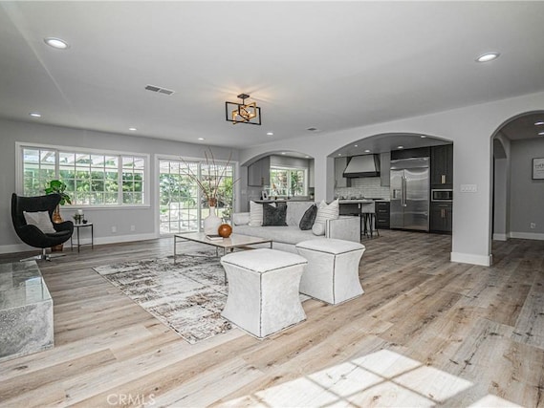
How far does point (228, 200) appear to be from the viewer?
8524mm

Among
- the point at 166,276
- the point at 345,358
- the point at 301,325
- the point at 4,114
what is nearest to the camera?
the point at 345,358

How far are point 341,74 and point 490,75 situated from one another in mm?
1684

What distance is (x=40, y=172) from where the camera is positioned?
5607mm

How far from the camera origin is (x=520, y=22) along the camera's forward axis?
2419mm

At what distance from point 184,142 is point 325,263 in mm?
5733

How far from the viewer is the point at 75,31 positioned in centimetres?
235

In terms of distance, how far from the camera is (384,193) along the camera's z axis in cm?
973

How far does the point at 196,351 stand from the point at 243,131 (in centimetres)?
493

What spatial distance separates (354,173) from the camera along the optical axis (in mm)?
10105

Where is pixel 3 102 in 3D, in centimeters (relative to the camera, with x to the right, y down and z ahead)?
(-385, -145, 416)

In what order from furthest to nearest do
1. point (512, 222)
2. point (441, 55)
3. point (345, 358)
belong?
1. point (512, 222)
2. point (441, 55)
3. point (345, 358)

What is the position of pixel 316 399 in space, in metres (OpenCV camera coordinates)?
(0.23, 1.01, 1.56)

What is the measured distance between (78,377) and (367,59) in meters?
3.43

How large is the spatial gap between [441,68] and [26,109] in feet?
18.7

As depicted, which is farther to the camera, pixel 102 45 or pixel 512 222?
pixel 512 222

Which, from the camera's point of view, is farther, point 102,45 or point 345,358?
point 102,45

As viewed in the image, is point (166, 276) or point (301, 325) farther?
point (166, 276)

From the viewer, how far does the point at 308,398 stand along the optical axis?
5.14ft

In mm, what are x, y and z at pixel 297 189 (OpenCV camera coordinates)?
(976, -549, 11648)

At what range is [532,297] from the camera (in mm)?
3199

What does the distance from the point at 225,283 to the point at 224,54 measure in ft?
7.97

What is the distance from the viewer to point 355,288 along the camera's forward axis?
3142mm
